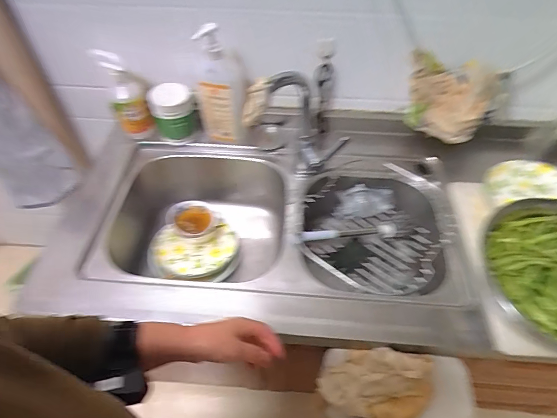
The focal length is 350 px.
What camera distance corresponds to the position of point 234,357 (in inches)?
17.29

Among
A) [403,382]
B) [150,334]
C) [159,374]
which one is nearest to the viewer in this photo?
[150,334]

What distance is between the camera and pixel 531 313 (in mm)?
541

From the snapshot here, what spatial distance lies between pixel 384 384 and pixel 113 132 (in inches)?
37.33

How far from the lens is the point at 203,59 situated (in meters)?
0.767

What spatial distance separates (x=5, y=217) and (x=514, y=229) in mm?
1682

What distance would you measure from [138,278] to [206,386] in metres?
0.772

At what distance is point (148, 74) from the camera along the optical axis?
0.927 metres

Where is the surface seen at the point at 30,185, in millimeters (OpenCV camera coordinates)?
(-677, -64, 964)

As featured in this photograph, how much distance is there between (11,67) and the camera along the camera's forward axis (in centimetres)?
90.6

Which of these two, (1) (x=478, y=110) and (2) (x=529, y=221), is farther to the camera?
(1) (x=478, y=110)

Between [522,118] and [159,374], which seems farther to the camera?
[159,374]

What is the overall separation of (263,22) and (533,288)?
731 millimetres

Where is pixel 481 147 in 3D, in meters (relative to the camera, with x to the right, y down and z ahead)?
(0.515, -0.157, 0.899)

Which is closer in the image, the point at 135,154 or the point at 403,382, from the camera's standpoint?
the point at 403,382

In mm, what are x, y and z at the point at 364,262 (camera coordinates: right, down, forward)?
(191, 118, 785)

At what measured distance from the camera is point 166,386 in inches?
49.83

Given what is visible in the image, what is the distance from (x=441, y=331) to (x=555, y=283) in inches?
7.56

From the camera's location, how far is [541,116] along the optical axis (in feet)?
2.773

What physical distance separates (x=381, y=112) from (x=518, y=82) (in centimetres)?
28.8

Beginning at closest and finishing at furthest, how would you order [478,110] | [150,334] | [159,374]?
[150,334], [478,110], [159,374]

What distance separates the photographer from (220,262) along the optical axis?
35.07 inches

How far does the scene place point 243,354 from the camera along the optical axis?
443mm
